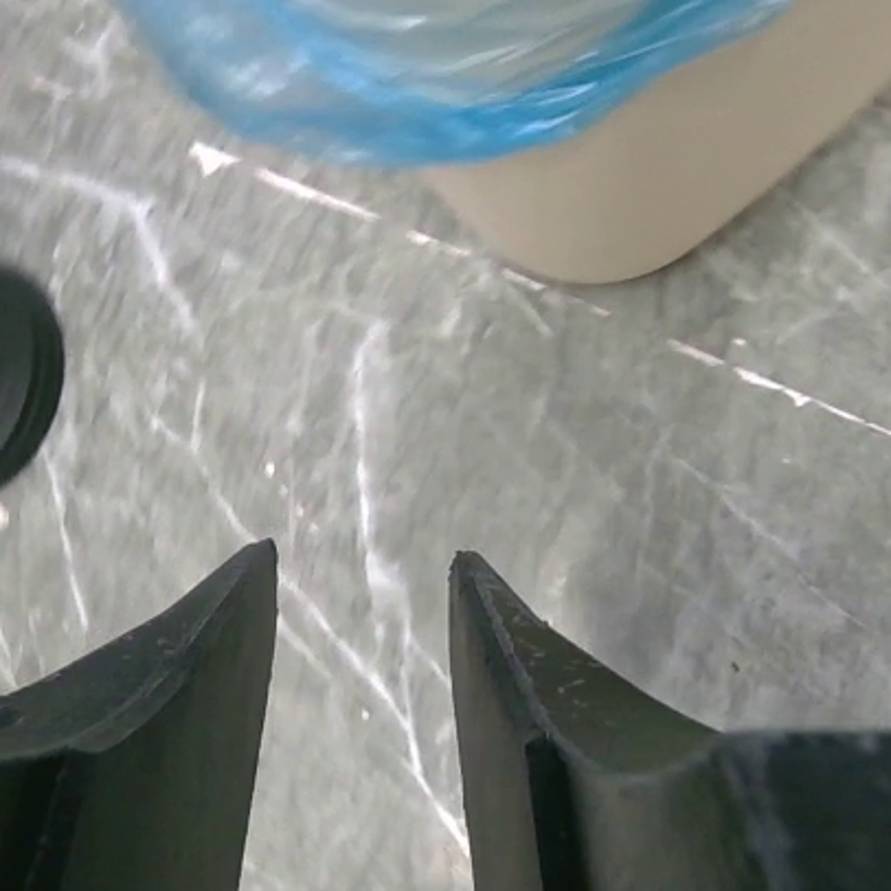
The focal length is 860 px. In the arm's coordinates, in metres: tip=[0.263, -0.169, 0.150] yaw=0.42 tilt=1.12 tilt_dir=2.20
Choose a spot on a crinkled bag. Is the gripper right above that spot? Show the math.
Crinkled bag: pixel (347, 47)
Spot straight below the gripper: (551, 599)
Offset right in the image: about 0.003 m
Offset up in the image: about 0.090 m
Image right, in the arm's axes = (cos(yaw), sin(yaw)) = (cos(0.42), sin(0.42)) = (0.913, 0.408)
Image up, in the arm's axes = (-sin(yaw), cos(yaw)) = (-0.408, 0.913)
Move = offset right * image right + offset up * image up = 0.003 * (0.913, 0.408) + 0.090 * (-0.408, 0.913) = (-0.034, 0.083) m
New position = tip + move = (0.263, -0.169) + (-0.034, 0.083) = (0.229, -0.086) m
Length of the move = sqrt((-0.034)^2 + 0.083^2) = 0.090 m
Lined up (within 0.02 m)? 0.090 >= 0.02, so no
